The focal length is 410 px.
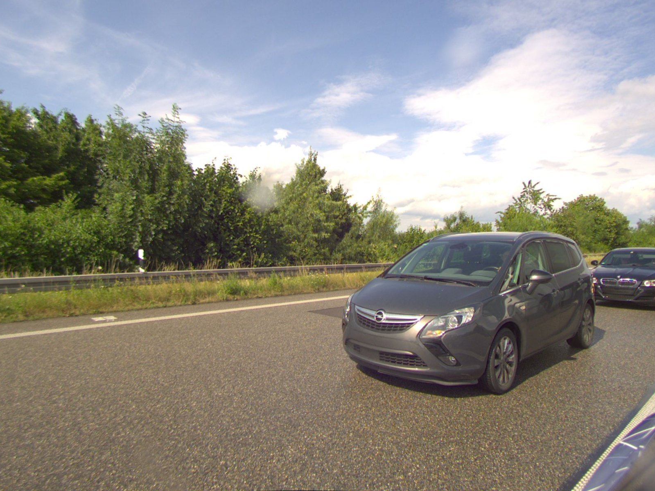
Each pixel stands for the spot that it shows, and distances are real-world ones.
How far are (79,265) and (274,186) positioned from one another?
12804 millimetres

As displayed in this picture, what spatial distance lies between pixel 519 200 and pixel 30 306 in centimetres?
5071

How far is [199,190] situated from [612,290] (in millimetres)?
12550

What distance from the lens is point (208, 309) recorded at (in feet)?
29.4

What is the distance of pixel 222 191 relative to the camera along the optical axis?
582 inches

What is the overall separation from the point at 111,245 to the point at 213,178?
4552 mm

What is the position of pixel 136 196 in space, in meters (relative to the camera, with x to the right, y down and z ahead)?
(-6.16, -1.53, 12.80)

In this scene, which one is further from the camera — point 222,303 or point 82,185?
point 82,185

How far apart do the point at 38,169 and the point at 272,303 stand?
490 inches

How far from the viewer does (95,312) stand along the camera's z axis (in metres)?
8.40

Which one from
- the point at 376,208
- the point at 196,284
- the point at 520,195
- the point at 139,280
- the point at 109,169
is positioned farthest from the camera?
the point at 520,195

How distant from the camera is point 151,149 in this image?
1321 cm

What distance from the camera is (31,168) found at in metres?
15.2

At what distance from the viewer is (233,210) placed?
15.1 meters

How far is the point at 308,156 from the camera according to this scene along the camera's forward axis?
66.9 feet

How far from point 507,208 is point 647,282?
42452 millimetres

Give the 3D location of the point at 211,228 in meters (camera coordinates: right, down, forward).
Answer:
(-4.11, -0.57, 14.18)

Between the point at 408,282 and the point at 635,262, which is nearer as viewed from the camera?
the point at 408,282

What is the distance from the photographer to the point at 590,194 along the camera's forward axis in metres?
56.2

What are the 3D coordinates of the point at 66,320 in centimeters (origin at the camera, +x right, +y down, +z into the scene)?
(-503, 139, 759)

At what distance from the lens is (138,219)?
12195 millimetres

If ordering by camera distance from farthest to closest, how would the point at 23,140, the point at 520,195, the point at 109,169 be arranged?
the point at 520,195 → the point at 23,140 → the point at 109,169

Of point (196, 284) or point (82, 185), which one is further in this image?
point (82, 185)
